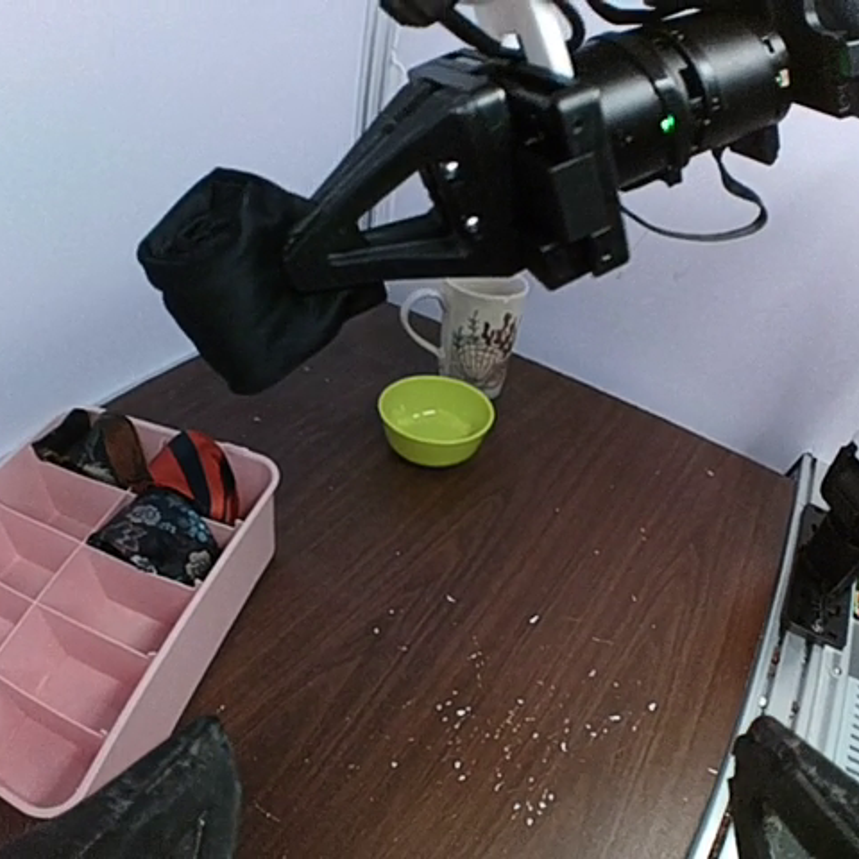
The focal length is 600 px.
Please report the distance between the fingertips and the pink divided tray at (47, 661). roughly 39.9 cm
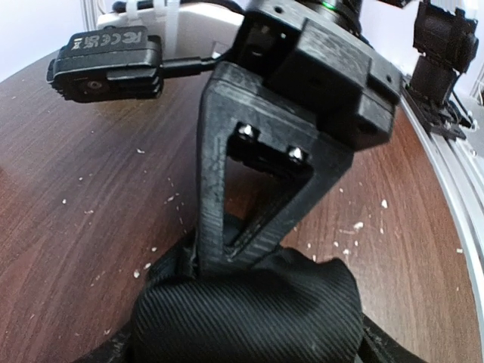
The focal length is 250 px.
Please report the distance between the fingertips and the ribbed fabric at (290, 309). roughly 3.7 cm
